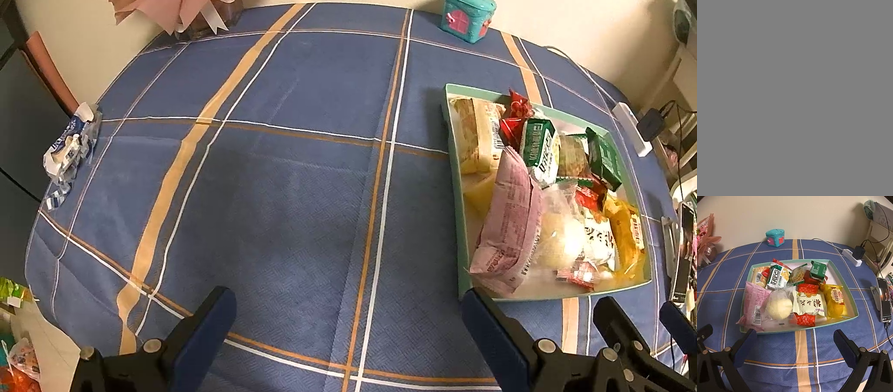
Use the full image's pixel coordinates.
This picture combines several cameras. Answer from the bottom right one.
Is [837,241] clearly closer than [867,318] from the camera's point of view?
No

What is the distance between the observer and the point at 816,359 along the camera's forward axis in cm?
16.1

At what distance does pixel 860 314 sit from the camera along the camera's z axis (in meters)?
0.226

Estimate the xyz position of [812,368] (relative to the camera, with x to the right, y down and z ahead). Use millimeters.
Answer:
(38, 157, 148)

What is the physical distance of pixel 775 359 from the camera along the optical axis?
0.160 metres

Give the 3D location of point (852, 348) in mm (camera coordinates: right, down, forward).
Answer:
(52, 47, 61)

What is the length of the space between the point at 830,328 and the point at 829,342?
0.035m

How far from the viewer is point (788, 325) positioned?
8.17 inches

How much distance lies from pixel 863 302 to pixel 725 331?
1.436ft

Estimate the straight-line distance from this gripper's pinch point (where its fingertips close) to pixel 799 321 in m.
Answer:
0.081

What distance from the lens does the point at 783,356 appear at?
0.165 metres

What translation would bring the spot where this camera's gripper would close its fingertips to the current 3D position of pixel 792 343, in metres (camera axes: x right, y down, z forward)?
(-0.005, 0.060, 0.059)

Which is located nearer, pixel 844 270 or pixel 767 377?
pixel 767 377

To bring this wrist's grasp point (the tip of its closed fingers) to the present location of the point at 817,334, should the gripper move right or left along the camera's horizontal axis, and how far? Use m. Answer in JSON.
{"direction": "right", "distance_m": 0.052}

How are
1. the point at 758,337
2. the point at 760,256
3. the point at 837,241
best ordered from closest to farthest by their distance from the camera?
the point at 758,337
the point at 760,256
the point at 837,241

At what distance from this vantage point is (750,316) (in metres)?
0.164

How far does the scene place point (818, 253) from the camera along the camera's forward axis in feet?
1.303

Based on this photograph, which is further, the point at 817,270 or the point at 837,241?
the point at 837,241

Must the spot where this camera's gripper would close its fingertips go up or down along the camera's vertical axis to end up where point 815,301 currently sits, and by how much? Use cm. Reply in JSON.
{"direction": "up", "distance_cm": 3.1}

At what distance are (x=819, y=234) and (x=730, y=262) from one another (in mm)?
524

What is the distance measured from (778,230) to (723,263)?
1.116ft

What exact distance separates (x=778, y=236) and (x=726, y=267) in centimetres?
29.6

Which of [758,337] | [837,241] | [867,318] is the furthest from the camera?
[837,241]

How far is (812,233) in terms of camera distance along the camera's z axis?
475 mm

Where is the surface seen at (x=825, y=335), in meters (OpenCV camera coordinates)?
(0.073, 0.097, 0.195)

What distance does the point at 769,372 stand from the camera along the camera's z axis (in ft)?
0.455

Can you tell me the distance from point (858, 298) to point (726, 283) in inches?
19.01
